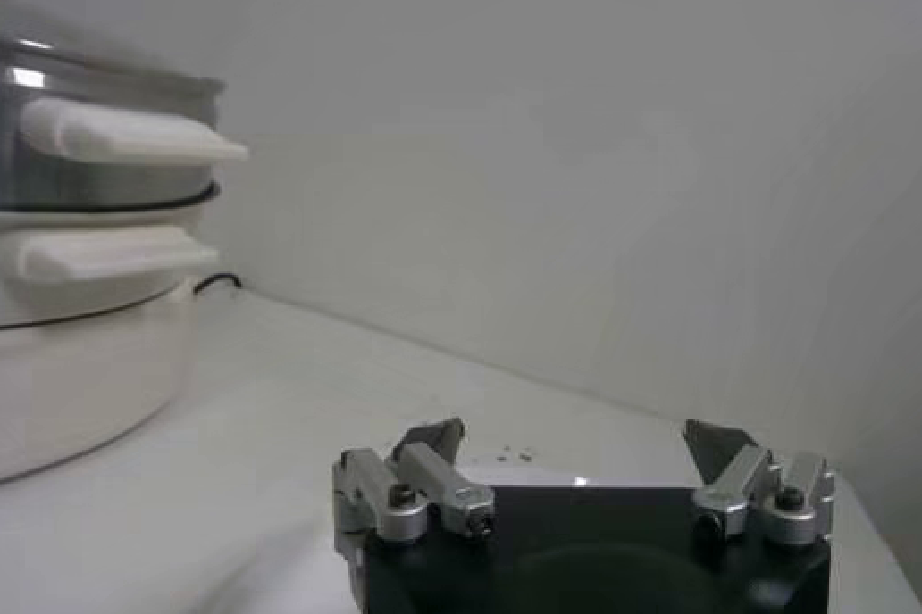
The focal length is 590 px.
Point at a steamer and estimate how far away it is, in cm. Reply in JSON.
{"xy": [58, 231], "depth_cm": 27.2}
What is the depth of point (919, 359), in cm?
51.8
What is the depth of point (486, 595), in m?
0.121
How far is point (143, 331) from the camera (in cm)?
34.7
